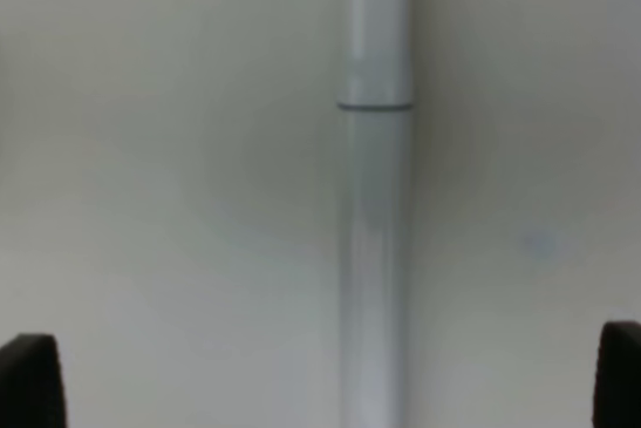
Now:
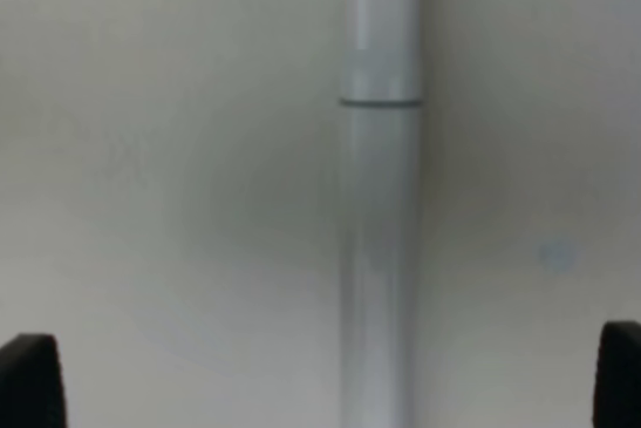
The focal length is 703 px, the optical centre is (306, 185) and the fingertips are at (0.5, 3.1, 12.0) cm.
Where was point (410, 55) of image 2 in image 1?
[402, 63]
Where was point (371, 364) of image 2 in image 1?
[367, 350]
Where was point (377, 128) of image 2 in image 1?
[372, 130]
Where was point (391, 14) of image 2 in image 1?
[385, 26]
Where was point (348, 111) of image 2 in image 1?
[345, 115]
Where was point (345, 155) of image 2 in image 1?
[341, 156]
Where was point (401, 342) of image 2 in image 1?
[395, 330]
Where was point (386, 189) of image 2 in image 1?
[380, 186]
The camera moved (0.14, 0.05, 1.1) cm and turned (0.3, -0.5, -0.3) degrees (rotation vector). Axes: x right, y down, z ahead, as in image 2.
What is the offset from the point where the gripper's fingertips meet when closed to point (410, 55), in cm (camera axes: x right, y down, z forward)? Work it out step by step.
Same point in image 1: (402, 63)
Lens distortion: small
Without the rotation = (402, 63) rotated by (-0.3, 0.5, 0.3) degrees = (409, 67)
Shift in y = 67 - 55 = 12 px
Pixels from centre = 67 - 185 = -118 px
Depth = (focal length * move down - pixels from centre * move ahead) / shift = (703 * 0.05 - (-118) * 1.1) / 12 = (35.15 - (-129.8)) / 12 = 164.95 / 12 = 13.7 cm
Right of the camera = (x - centre x) * depth / focal length = (410 - 306) * 13.7 / 703 = 2.0 cm
Down from the camera = (y - centre y) * depth / focal length = (55 - 185) * 13.7 / 703 = -2.5 cm
From the fingertips = (right, down, depth) - fingertips = (2.0, -2.5, 13.7) - (0.5, 3.1, 12.0) = (1.5, -5.6, 1.7) cm
Would closing now pinch that exact spot? no
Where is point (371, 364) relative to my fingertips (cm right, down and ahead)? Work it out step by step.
Same point in image 1: (367, 350)
Lens distortion: small
Without the rotation = (367, 350) rotated by (-0.3, 0.5, 0.3) degrees = (372, 354)
Shift in y = 354 - 364 = -10 px
Pixels from centre = 354 - 185 = 169 px
Depth = (focal length * move down - pixels from centre * move ahead) / shift = (703 * 0.05 - 169 * 1.1) / (-10) = (35.15 - 185.9) / (-10) = -150.75 / (-10) = 15.1 cm
Right of the camera = (x - centre x) * depth / focal length = (371 - 306) * 15.1 / 703 = 1.4 cm
Down from the camera = (y - centre y) * depth / focal length = (364 - 185) * 15.1 / 703 = 3.8 cm
From the fingertips = (right, down, depth) - fingertips = (1.4, 3.8, 15.1) - (0.5, 3.1, 12.0) = (0.9, 0.7, 3.1) cm
Would closing now pinch that exact spot? no
